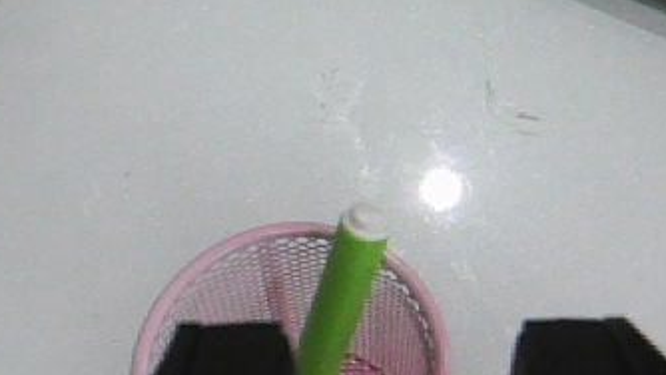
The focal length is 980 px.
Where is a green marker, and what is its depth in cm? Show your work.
Location: (357, 252)
Edges: (309, 316), (354, 331)
Size in the image = √((354 - 309)² + (331 - 316)²) = 47 px
Actual size ≈ 1.4 cm
Distance from the camera = focal length · actual size / size in the image = 980 · 1.4 / 47 = 29.2 cm
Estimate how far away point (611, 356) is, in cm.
10.5
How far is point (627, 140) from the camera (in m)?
0.436
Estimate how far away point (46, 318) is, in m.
0.390
